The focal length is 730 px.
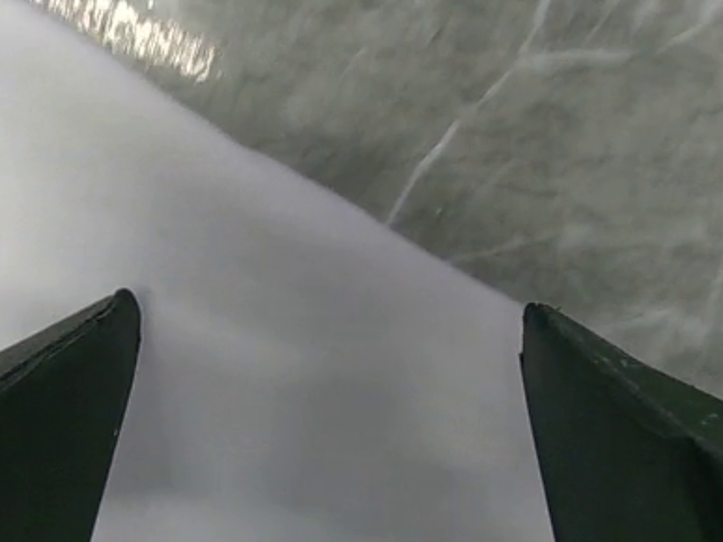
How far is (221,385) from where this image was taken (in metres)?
0.171

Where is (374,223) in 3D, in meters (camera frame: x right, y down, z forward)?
(0.003, -0.011, 0.172)

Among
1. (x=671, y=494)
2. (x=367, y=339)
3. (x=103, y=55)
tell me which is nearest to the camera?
(x=671, y=494)

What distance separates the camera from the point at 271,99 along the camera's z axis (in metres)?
0.162

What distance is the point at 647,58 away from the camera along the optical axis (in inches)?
7.06

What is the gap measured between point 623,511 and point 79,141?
0.412 ft

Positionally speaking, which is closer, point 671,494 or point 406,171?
point 671,494

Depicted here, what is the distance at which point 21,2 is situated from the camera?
147mm

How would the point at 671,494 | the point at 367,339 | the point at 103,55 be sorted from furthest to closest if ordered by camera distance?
the point at 367,339 → the point at 103,55 → the point at 671,494

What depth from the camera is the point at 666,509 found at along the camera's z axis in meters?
0.081

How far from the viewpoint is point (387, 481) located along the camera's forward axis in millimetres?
184

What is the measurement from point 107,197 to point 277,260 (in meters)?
0.040

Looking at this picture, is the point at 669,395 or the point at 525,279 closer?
the point at 669,395

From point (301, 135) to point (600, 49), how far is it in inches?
3.02

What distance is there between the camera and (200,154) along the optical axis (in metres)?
0.160

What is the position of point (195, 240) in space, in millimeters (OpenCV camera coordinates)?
(-37, -7, 163)

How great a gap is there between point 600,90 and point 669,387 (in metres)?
0.101

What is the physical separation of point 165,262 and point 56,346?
0.051 meters

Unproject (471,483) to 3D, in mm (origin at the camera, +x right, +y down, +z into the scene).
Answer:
(28, 54, 189)

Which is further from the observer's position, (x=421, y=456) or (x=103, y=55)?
(x=421, y=456)

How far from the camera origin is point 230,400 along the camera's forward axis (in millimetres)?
172

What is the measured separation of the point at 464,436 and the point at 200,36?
115 millimetres

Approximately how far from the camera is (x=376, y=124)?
0.550 feet
